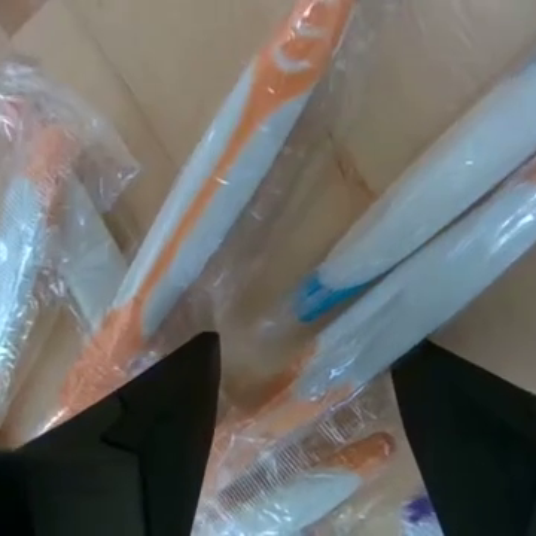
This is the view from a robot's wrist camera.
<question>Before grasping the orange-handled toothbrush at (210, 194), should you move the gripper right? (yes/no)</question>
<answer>No</answer>
